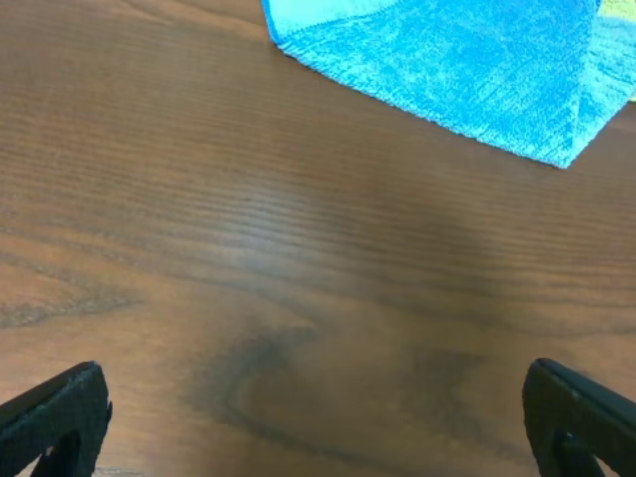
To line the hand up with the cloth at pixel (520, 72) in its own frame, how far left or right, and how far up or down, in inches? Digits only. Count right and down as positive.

5.1, -2.1

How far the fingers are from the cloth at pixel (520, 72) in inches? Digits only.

9.9

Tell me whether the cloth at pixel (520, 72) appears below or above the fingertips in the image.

above

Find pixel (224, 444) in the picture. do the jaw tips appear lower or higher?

higher

